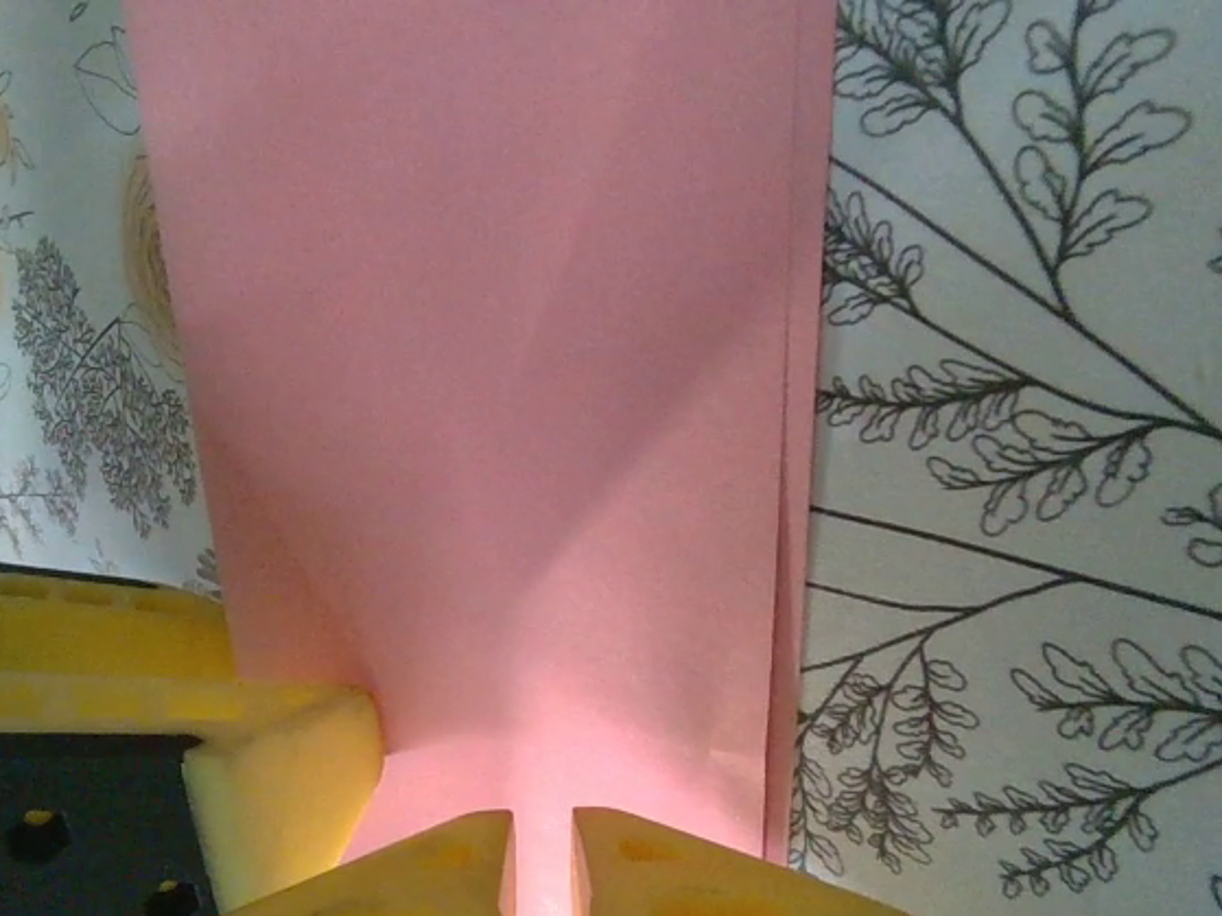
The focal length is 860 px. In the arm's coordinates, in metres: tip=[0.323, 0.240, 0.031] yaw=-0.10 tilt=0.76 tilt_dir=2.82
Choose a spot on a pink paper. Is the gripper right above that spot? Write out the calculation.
Pink paper: pixel (484, 329)
Where the gripper would land: (640, 779)
Offset right in the image ≈ -0.023 m
Offset up in the image ≈ 0.054 m
Image right, in the arm's axes = (cos(yaw), sin(yaw)) = (cos(-0.10), sin(-0.10)) = (0.995, -0.100)
Image up, in the arm's axes = (-sin(yaw), cos(yaw)) = (0.100, 0.995)
Move = offset right · image right + offset up · image up = -0.023 · (0.995, -0.100) + 0.054 · (0.100, 0.995) = (-0.017, 0.056) m
Target = tip + move = (0.323, 0.240) + (-0.017, 0.056) = (0.306, 0.296) m
Distance to move = √((-0.017)² + 0.056²) = 0.059 m
Lined up (within 0.02 m)? 0.059 ≥ 0.02, so no
